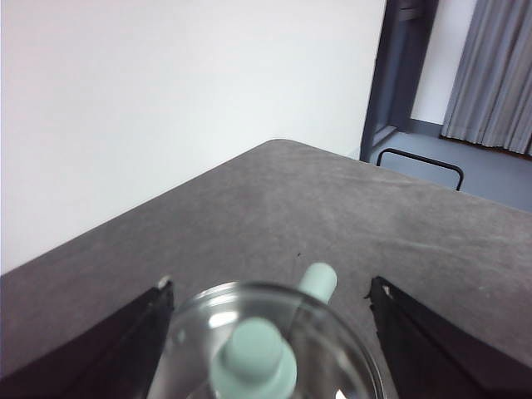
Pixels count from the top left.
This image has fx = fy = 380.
Measured in the wrist cam image, the lid knob at (253, 360)'s vertical distance from the end effector's aim line is eight centimetres down.
